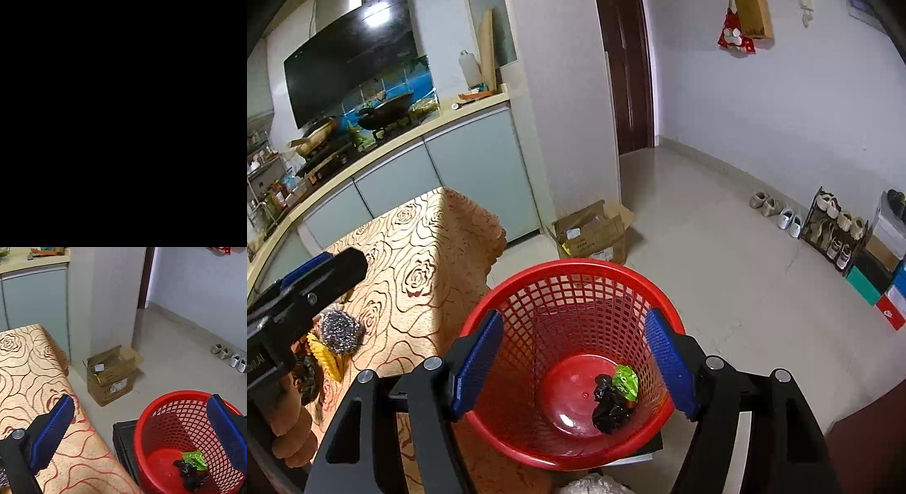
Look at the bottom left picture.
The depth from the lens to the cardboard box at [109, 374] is 0.962 metres.
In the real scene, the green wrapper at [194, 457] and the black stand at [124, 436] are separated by 0.172 metres, point to point.
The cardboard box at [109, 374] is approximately 0.371 metres in width.
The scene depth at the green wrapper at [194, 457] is 0.332 metres.
